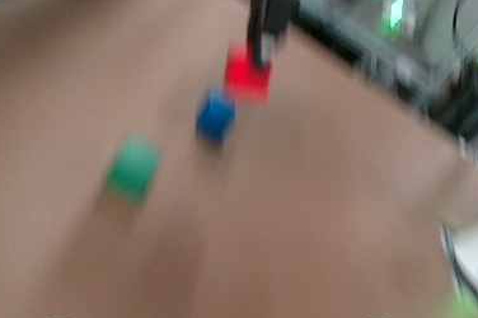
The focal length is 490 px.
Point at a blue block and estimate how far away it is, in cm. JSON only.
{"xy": [216, 117], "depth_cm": 78.6}
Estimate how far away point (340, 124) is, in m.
1.145
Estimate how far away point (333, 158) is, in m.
1.000
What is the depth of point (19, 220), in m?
0.505
